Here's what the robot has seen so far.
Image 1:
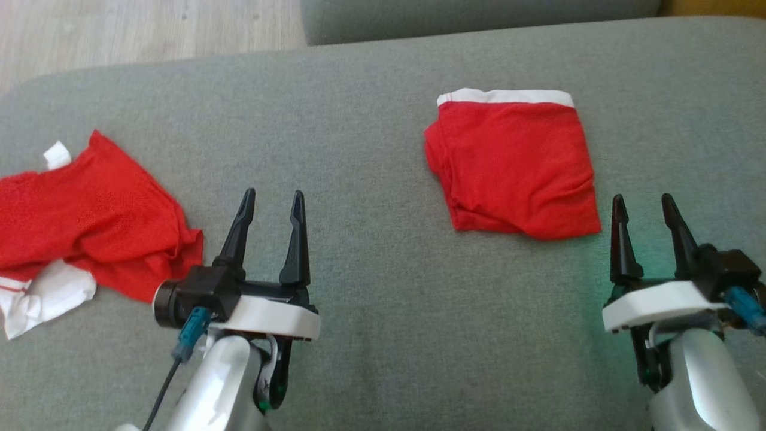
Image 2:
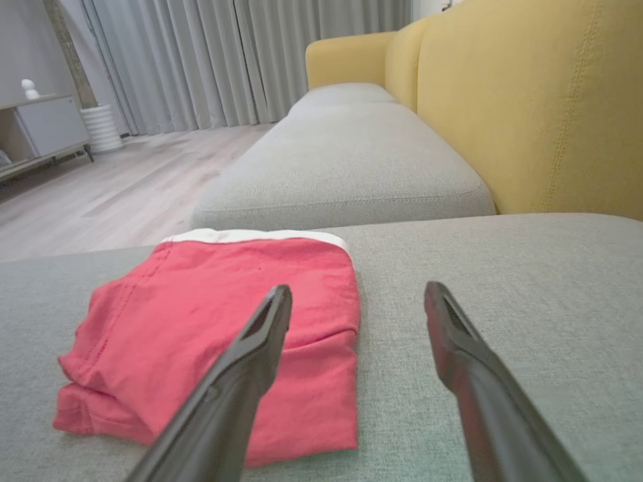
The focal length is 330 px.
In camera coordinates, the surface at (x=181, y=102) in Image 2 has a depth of 3.49 m.
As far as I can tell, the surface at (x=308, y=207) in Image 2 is 0.57 m from the camera.
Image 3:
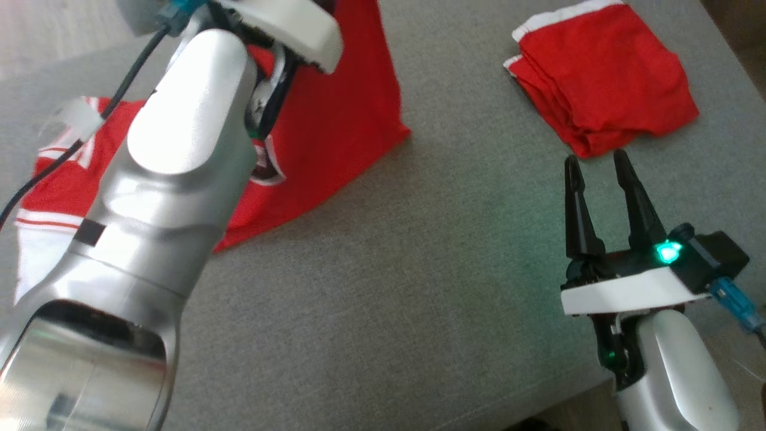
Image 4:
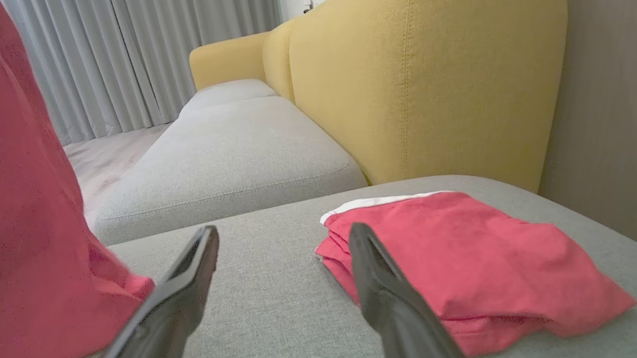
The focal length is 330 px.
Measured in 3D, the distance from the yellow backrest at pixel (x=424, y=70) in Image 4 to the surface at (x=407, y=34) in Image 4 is 0.06 m.
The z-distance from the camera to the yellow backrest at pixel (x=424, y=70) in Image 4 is 0.54 m.
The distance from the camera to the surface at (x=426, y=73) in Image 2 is 1.20 m.
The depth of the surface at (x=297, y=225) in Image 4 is 0.37 m.
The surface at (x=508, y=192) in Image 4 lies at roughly 0.44 m from the camera.
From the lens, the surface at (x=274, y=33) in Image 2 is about 3.18 m away.
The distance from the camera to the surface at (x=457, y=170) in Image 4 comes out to 0.61 m.
